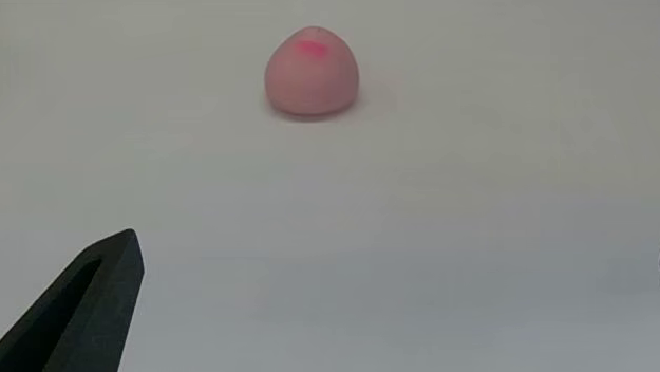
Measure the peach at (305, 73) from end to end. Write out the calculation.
Physical size: about 6.5 cm
Edges: (265, 73), (359, 73)
Size in pixels = 359 - 265 = 94 px
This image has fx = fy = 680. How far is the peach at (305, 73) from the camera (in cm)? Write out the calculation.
Depth = focal length * physical size / size in pixels = 680 * 6.5 / 94 = 47.0 cm
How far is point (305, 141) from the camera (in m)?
0.453
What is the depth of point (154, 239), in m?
0.384
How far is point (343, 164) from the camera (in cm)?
43.5
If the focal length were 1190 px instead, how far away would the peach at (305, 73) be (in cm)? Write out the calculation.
Depth = focal length * physical size / size in pixels = 1190 * 6.5 / 94 = 82.3 cm
